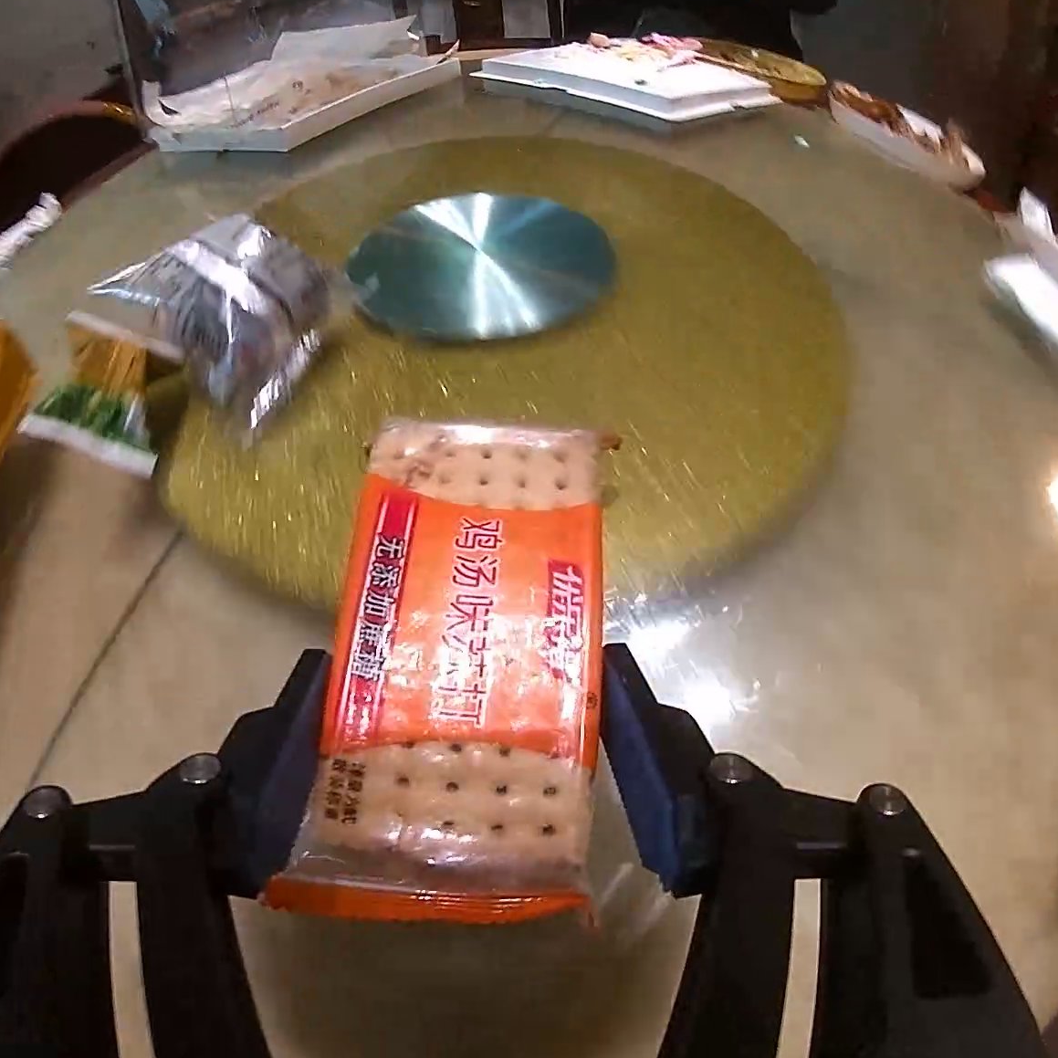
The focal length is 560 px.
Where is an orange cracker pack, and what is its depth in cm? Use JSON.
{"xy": [458, 740], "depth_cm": 9.4}
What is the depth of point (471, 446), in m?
0.13
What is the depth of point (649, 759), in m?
0.08
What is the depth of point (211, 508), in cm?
16.8
